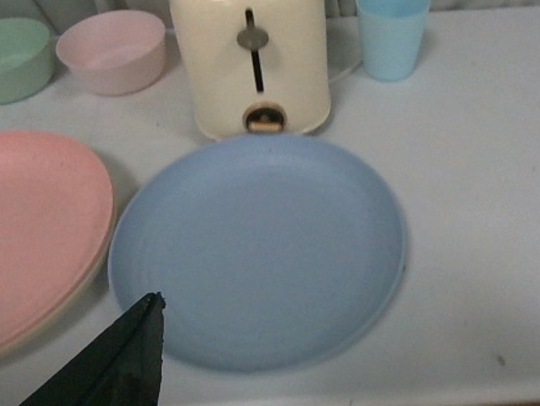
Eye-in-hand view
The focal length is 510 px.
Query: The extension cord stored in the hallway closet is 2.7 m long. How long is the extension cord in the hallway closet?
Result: The extension cord is 2.7 m long.
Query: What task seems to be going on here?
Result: Handling or arranging dishes
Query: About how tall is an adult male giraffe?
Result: About 5 to 5.5 meters
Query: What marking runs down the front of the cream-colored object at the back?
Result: A dark vertical slot
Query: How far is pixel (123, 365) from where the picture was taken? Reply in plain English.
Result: Looks like 3.5 inches.
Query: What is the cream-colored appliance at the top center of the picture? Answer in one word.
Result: Toaster
